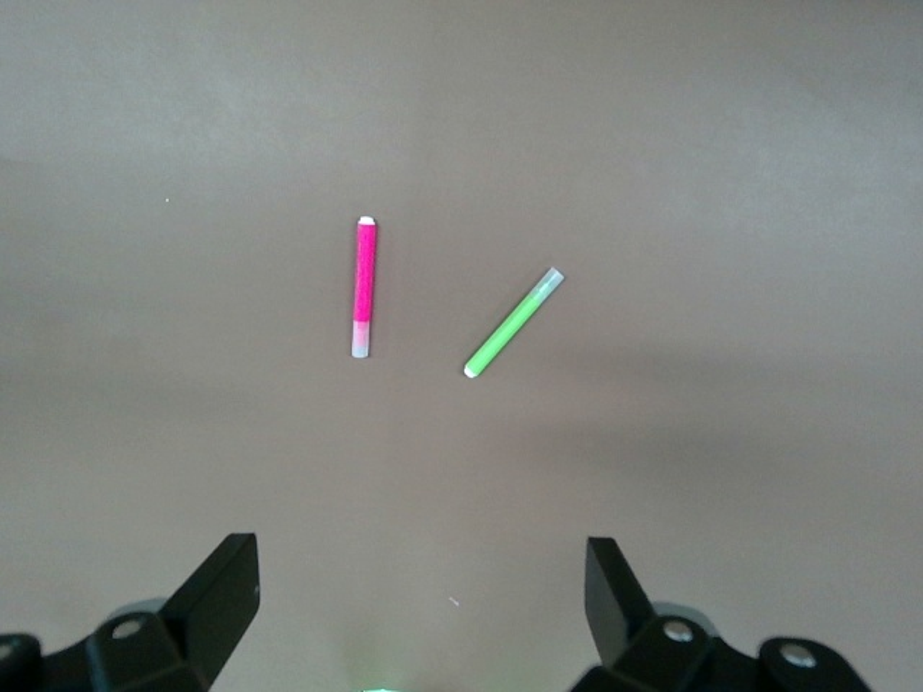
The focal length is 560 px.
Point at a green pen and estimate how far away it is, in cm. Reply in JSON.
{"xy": [524, 310], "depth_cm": 53.0}
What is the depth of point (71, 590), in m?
0.610
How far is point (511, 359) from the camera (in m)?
0.552
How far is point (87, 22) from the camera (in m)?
0.476
